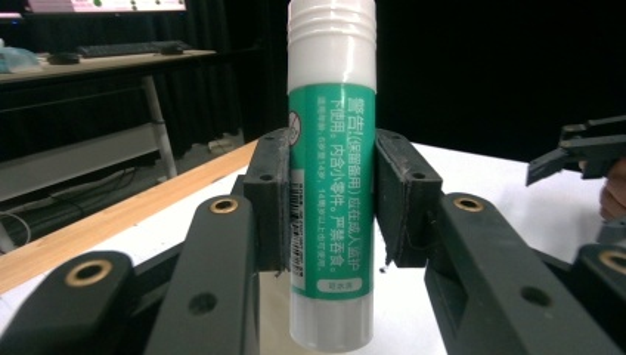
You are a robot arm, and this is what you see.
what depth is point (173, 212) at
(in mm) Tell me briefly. The z-distance from the camera to point (173, 212) is 382 mm.
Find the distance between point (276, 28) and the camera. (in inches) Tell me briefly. From where the picture was taken, point (276, 28) is about 50.4 in away.
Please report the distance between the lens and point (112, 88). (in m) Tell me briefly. Looking through the camera, point (112, 88) is about 1.540 m away.
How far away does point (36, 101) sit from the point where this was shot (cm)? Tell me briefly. The estimated depth of point (36, 101) from the camera is 129.0 cm.
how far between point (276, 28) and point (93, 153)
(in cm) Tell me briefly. From point (276, 28) to point (93, 153) it is 102.5 cm.
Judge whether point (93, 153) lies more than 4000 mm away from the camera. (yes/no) No
